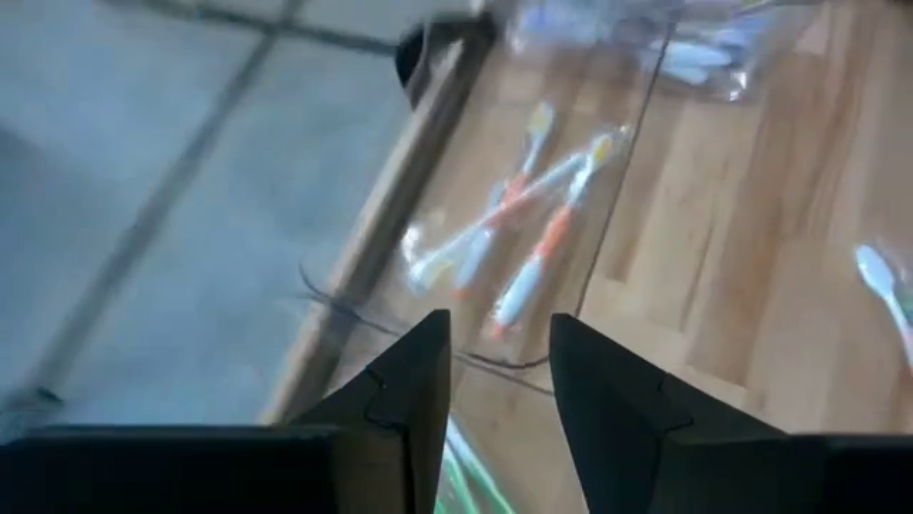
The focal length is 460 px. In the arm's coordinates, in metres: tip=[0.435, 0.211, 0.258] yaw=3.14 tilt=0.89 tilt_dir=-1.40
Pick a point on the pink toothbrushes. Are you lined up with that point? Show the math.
Pink toothbrushes: at (548, 236)
Going straight down, the gripper lands at: (548, 459)
Error right in the picture: about 0.017 m
Error up in the picture: about 0.157 m
Picture right, in the arm's axes = (cos(yaw), sin(yaw)) = (cos(3.14), sin(3.14)) = (-1.000, 0.002)
Picture up, in the arm's axes = (-sin(yaw), cos(yaw)) = (-0.002, -1.000)
Move = error right * picture right + error up * picture up = 0.017 * (-1.000, 0.002) + 0.157 * (-0.002, -1.000) = (-0.017, -0.157) m
Target = tip + move = (0.435, 0.211) + (-0.017, -0.157) = (0.418, 0.054) m
Distance to move = sqrt((-0.017)^2 + (-0.157)^2) = 0.158 m
Lined up (within 0.02 m)? 0.158 >= 0.02, so no
